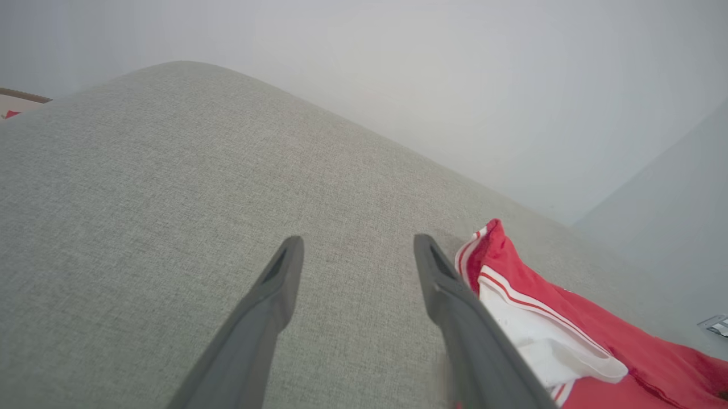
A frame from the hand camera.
Input: How far is the point at (625, 232) to the point at (175, 63)?
(A) 114.9 centimeters
(B) 234.2 centimeters
Output: A
Input: camera to the point at (625, 232) distance pls
(A) 335.9 centimeters
(B) 78.4 centimeters
(C) 162.3 centimeters
Output: B
Input: Compare the point at (627, 120) with the point at (336, 292): which one is closer to the camera?
(A) the point at (627, 120)
(B) the point at (336, 292)
Output: B
Input: How far apart are the point at (635, 22) and the point at (346, 308) in real space, point to point?
(A) 634.0 centimeters
(B) 151.2 centimeters
(C) 73.8 centimeters
(D) 309.6 centimeters
Output: C
